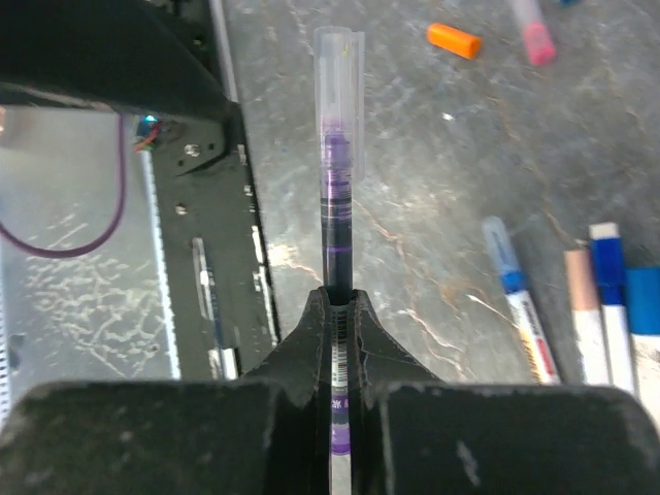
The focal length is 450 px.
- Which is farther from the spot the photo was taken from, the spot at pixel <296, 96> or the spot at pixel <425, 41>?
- The spot at pixel <296, 96>
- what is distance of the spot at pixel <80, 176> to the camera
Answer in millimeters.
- About 503 millimeters
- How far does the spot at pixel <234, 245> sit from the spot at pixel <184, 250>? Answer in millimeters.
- About 60 millimeters
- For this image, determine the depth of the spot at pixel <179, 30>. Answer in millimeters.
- About 380 millimeters
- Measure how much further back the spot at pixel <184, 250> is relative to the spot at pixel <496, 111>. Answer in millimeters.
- About 146 millimeters
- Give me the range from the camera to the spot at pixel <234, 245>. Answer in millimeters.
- About 367 millimeters
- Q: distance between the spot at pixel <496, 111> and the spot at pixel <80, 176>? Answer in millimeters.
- About 449 millimeters
